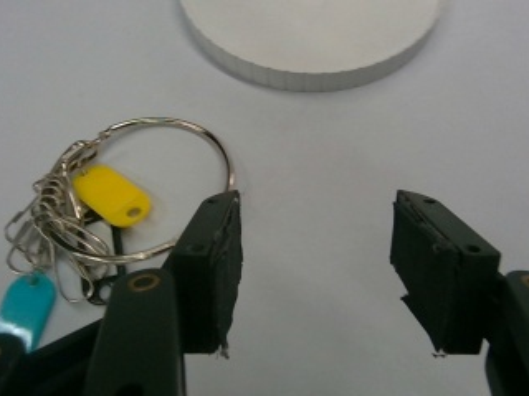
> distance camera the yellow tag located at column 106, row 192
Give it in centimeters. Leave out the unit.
17.8
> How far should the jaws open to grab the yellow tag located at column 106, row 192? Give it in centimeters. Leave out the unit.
2.2
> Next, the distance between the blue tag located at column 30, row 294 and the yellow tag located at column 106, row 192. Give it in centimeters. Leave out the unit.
5.7
